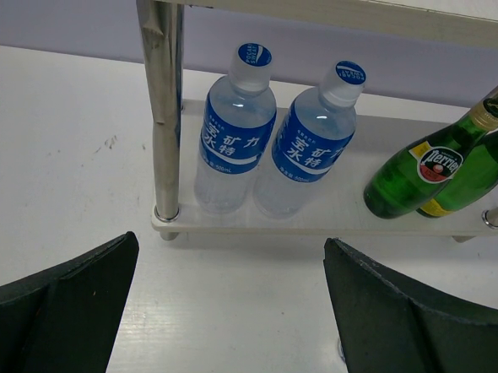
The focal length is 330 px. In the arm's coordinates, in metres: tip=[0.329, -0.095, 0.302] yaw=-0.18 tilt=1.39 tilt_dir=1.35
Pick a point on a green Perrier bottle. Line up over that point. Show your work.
Green Perrier bottle: pixel (417, 172)
Going straight down, the gripper lands at: (190, 332)
Gap right in the image ≈ 0.222 m
Gap up in the image ≈ 0.149 m
Image right, in the arm's axes = (cos(yaw), sin(yaw)) = (cos(-0.18), sin(-0.18)) = (0.984, -0.179)
Image up, in the arm's axes = (-sin(yaw), cos(yaw)) = (0.179, 0.984)
Move = gap right × image right + gap up × image up = 0.222 × (0.984, -0.179) + 0.149 × (0.179, 0.984) = (0.245, 0.107) m
New position = tip + move = (0.329, -0.095) + (0.245, 0.107) = (0.574, 0.012) m
Distance to move = √(0.245² + 0.107²) = 0.267 m
Lined up before the move (within 0.02 m)? 0.267 ≥ 0.02, so no
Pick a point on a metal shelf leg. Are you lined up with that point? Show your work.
Metal shelf leg: pixel (160, 18)
Going straight down, the gripper lands at: (190, 332)
Gap right in the image ≈ -0.045 m
Gap up in the image ≈ 0.107 m
Image right, in the arm's axes = (cos(yaw), sin(yaw)) = (cos(-0.18), sin(-0.18)) = (0.984, -0.179)
Image up, in the arm's axes = (-sin(yaw), cos(yaw)) = (0.179, 0.984)
Move = gap right × image right + gap up × image up = -0.045 × (0.984, -0.179) + 0.107 × (0.179, 0.984) = (-0.025, 0.113) m
New position = tip + move = (0.329, -0.095) + (-0.025, 0.113) = (0.304, 0.018) m
Distance to move = √((-0.025)² + 0.113²) = 0.116 m
Lined up (within 0.02 m)? 0.116 ≥ 0.02, so no
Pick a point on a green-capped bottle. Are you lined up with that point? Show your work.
Green-capped bottle: pixel (490, 160)
Going straight down, the gripper lands at: (190, 332)
Gap right in the image ≈ 0.298 m
Gap up in the image ≈ 0.160 m
Image right, in the arm's axes = (cos(yaw), sin(yaw)) = (cos(-0.18), sin(-0.18)) = (0.984, -0.179)
Image up, in the arm's axes = (-sin(yaw), cos(yaw)) = (0.179, 0.984)
Move = gap right × image right + gap up × image up = 0.298 × (0.984, -0.179) + 0.160 × (0.179, 0.984) = (0.322, 0.104) m
New position = tip + move = (0.329, -0.095) + (0.322, 0.104) = (0.651, 0.009) m
Distance to move = √(0.322² + 0.104²) = 0.338 m
Lined up (within 0.02 m)? 0.338 ≥ 0.02, so no
